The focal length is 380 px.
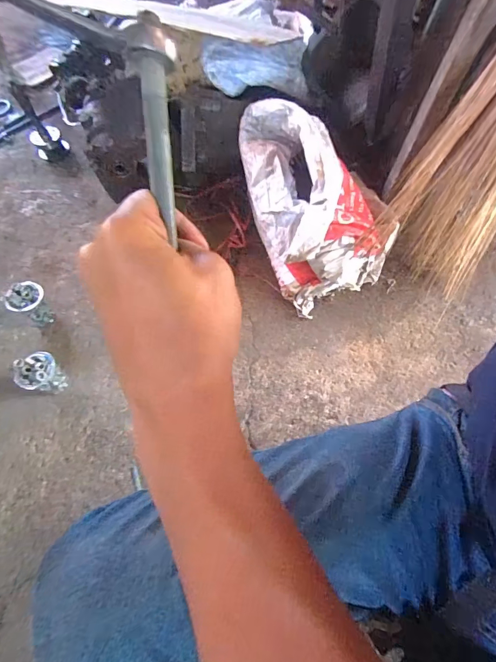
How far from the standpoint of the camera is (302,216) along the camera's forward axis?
74.7 centimetres

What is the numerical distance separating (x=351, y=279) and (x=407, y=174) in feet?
0.876

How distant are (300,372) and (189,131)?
61.3cm

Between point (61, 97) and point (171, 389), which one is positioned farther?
point (61, 97)

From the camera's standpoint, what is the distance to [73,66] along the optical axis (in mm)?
1219

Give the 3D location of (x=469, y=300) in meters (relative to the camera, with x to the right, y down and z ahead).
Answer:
(0.495, -0.065, 0.804)

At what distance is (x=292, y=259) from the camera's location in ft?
2.458

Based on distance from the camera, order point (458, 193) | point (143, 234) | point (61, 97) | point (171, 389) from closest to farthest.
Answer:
point (171, 389)
point (143, 234)
point (458, 193)
point (61, 97)

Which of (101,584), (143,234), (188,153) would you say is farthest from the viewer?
(188,153)

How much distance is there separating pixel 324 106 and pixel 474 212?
1.682ft

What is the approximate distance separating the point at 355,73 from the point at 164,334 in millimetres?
1157

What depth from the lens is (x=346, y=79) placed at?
3.399 ft

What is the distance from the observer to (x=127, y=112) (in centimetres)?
96.0

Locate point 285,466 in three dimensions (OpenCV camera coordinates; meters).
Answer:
(0.032, 0.110, 0.302)

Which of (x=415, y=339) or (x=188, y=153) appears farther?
(x=188, y=153)

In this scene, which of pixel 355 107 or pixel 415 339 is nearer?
pixel 415 339

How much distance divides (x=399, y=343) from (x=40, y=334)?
31.39 inches

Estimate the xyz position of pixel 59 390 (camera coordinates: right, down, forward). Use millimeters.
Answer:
(-383, 126, 825)

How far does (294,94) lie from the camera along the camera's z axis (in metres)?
1.038

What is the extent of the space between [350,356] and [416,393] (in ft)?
0.490

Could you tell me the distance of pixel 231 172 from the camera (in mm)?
1008

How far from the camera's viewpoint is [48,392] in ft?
2.728

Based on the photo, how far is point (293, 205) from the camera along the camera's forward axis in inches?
30.29
